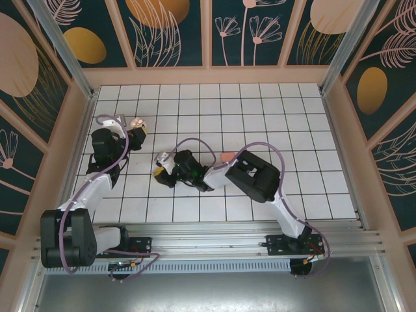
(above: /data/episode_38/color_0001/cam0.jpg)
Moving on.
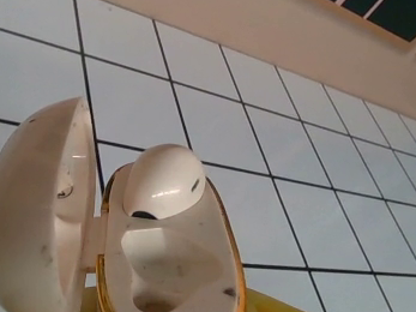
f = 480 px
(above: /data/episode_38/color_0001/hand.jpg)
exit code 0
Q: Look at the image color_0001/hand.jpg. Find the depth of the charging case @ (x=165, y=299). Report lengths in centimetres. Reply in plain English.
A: Maybe 7.2cm.
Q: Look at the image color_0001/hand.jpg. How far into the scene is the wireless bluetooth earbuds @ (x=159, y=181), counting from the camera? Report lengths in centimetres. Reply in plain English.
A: It's 8.5cm away.
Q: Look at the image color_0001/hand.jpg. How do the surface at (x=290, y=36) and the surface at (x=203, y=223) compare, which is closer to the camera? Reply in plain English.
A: The surface at (x=203, y=223), by the look of it.
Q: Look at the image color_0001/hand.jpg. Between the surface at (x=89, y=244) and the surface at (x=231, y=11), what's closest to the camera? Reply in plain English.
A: the surface at (x=89, y=244)
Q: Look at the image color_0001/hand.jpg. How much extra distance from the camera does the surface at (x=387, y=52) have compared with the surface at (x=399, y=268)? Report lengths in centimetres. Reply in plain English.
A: 16.4cm farther.
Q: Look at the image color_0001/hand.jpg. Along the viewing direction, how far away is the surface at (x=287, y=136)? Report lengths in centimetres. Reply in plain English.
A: Roughly 56.4cm from the viewpoint.
